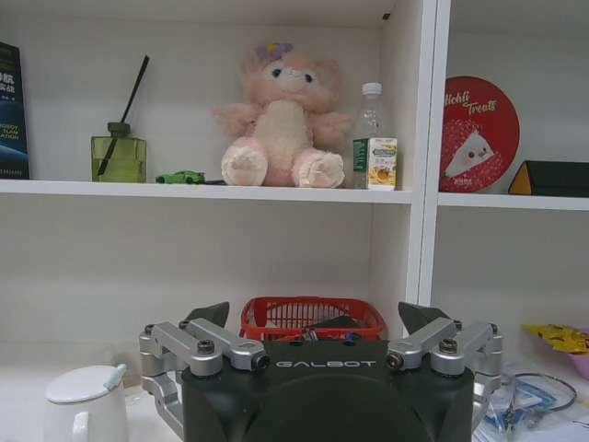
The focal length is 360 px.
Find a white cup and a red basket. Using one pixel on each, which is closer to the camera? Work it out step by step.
White cup: at (82, 402), depth: about 41.7 cm
Red basket: at (312, 316), depth: about 76.5 cm
Comparison: 41.7 < 76.5
Answer: white cup
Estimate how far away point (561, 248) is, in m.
0.775
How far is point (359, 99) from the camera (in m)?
0.731
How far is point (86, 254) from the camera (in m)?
0.757
